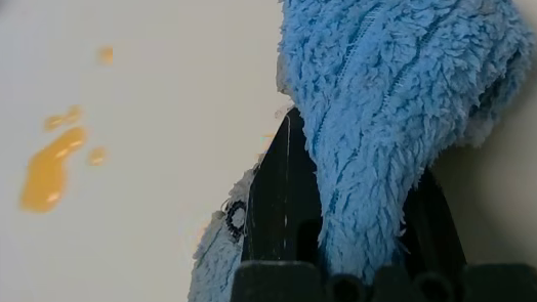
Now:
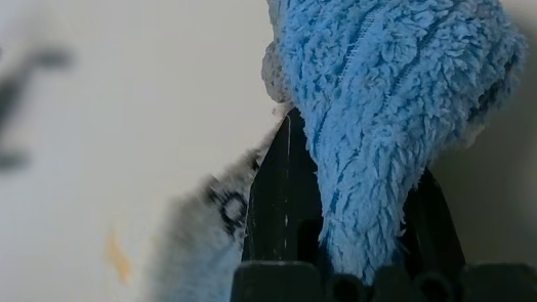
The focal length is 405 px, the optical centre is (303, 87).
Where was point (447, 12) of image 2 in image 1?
moved
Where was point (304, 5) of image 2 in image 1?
moved
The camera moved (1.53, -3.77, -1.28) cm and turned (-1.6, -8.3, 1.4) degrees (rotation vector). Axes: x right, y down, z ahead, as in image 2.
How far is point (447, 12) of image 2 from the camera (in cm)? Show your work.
Same point in image 1: it moved, so can't triangulate
Depth by eye: about 8.7 cm
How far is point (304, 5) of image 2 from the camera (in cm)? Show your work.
Same point in image 1: it moved, so can't triangulate
Depth by eye: about 9.7 cm
